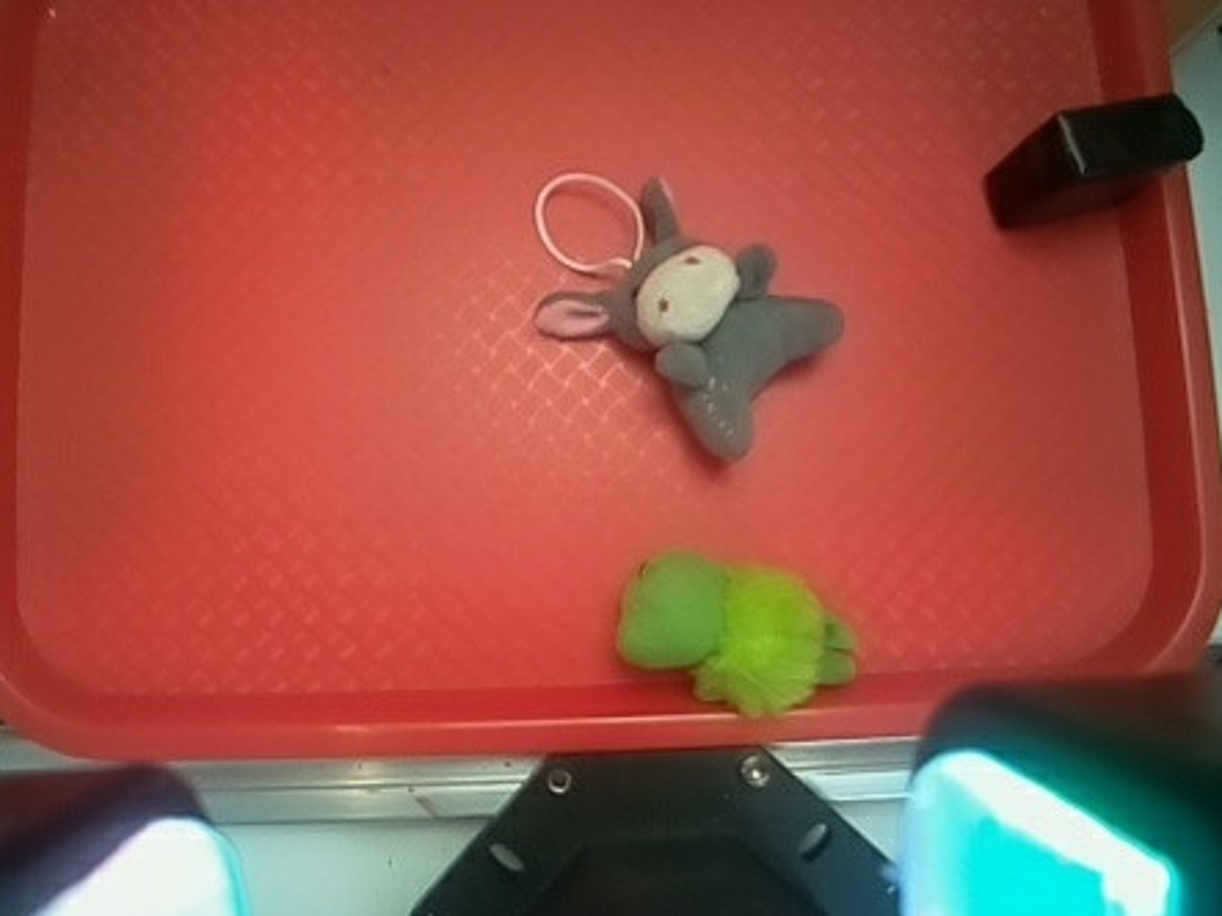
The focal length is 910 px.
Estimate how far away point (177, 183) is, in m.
0.305
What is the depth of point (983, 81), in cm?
31.4
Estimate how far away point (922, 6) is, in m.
0.316
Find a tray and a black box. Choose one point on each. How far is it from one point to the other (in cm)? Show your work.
Tray: at (302, 376), depth ≈ 30.0 cm
Black box: at (1090, 161), depth ≈ 26.8 cm
Offset in the image plane ≈ 25.5 cm
Depth offset = 30.0 - 26.8 = 3.2 cm
Distance = √(offset in the image plane² + depth offset²) = √(25.5² + 3.2²) = 25.7 cm
